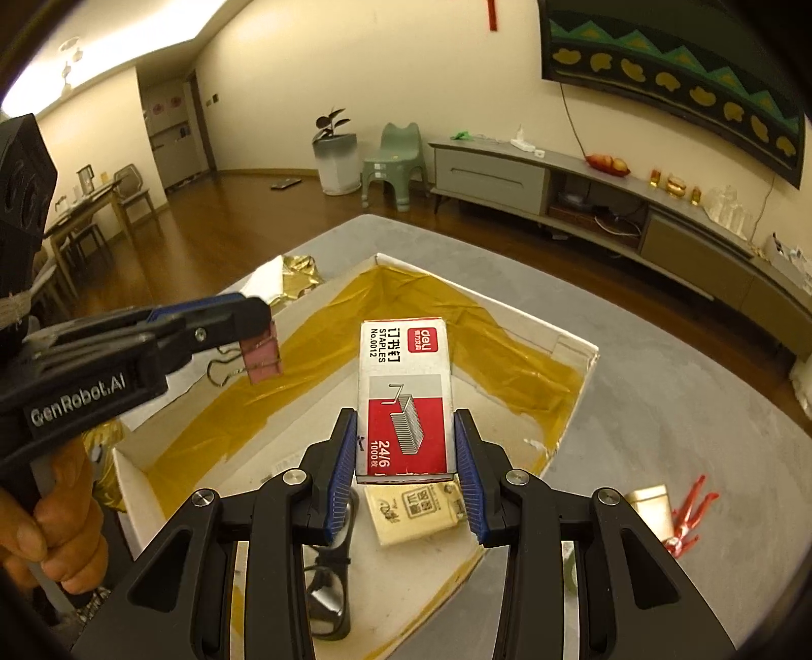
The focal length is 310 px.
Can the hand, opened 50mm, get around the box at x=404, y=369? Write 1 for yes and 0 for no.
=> 1
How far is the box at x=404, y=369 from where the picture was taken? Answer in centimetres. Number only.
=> 12.6
